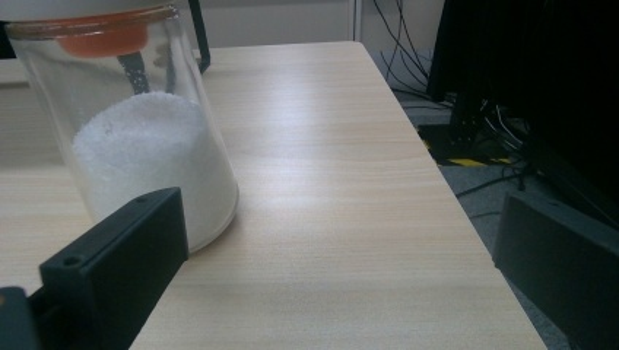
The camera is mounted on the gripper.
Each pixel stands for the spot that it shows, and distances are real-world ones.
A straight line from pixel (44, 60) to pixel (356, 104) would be twenty-two centimetres long.
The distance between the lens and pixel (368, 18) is one hundred forty centimetres.
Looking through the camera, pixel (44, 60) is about nine centimetres away.
